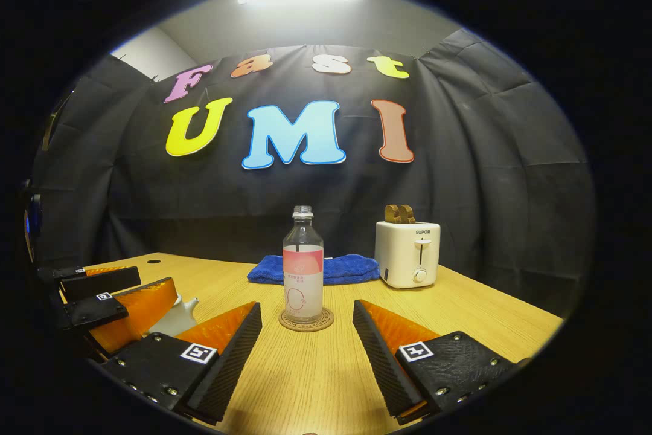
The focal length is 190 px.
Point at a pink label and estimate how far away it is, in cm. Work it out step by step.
Position in the image: (303, 263)
Edge pixels: (283, 262), (322, 262)
Size in pixels = 322 - 283 = 39 px
Actual size ~ 4.6 cm
Depth = focal length * actual size / size in pixels = 190 * 4.6 / 39 = 22.4 cm
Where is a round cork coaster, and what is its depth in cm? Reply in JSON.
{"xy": [322, 324], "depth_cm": 22.4}
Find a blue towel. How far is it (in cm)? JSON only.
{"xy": [349, 269], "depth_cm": 39.8}
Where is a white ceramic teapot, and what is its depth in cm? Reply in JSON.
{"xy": [177, 321], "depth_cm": 15.1}
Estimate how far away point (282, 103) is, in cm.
54.2
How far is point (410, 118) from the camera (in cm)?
49.5
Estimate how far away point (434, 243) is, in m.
0.294
